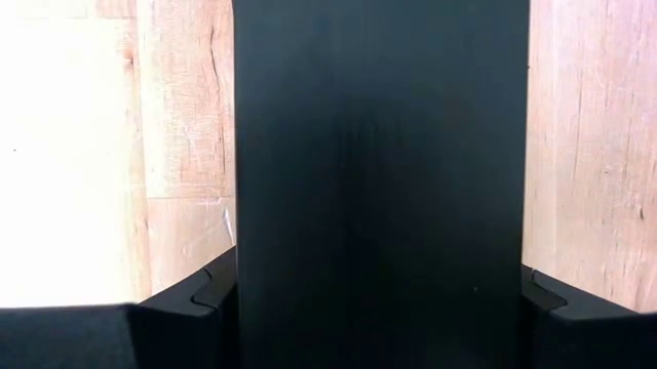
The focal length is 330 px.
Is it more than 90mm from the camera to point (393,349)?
no
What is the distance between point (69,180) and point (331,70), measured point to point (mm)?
79mm
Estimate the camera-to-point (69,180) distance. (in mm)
88mm
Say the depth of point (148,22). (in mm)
85mm
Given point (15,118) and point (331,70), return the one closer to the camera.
point (331,70)
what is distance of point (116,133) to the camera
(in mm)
87mm
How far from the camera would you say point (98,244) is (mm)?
90mm
